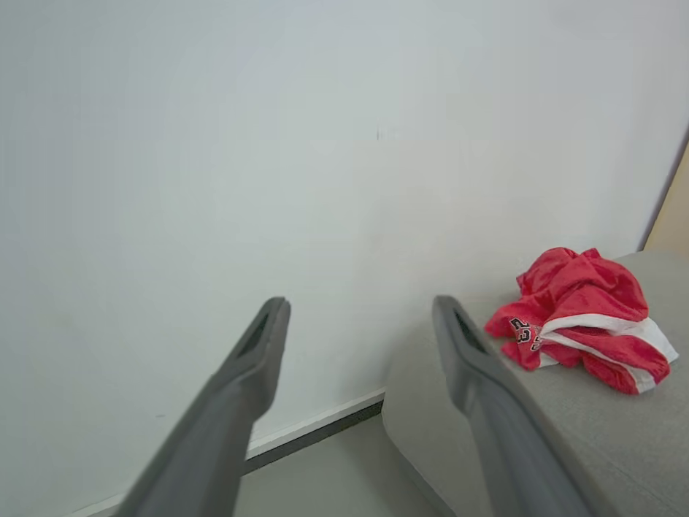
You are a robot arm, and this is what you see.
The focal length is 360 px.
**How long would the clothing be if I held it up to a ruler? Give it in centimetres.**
About 23.4 centimetres

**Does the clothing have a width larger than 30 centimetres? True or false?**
False

